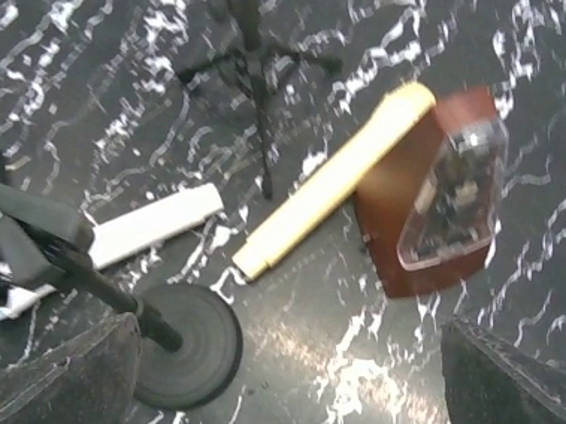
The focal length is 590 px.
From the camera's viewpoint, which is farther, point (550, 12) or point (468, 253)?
point (550, 12)

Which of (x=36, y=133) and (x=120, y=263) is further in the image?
(x=36, y=133)

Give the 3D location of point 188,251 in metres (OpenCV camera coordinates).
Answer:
(-0.085, 0.036, 0.531)

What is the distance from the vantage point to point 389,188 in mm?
436

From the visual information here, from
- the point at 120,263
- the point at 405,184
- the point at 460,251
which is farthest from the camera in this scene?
the point at 120,263

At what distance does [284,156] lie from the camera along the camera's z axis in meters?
0.564

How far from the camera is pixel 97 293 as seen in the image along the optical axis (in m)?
0.311

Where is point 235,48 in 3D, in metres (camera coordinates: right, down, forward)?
(-0.040, -0.135, 0.497)

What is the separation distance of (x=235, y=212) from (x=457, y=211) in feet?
0.699

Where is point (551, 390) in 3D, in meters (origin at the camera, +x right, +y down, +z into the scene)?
(0.043, 0.029, 0.092)

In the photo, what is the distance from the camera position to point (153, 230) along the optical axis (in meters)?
0.514

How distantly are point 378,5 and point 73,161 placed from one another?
350 millimetres

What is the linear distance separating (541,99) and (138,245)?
0.409 m

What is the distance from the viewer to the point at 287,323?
0.502 meters

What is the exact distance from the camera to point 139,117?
58.8 cm

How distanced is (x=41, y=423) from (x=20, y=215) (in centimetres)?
13.7

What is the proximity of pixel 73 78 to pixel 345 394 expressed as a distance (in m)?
0.413

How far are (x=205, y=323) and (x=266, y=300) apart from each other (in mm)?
57

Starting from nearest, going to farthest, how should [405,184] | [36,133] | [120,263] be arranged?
[405,184] → [120,263] → [36,133]

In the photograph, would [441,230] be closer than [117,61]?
Yes

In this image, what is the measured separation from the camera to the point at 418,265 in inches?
17.78

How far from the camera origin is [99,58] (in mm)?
616

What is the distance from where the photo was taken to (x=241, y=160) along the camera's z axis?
564mm
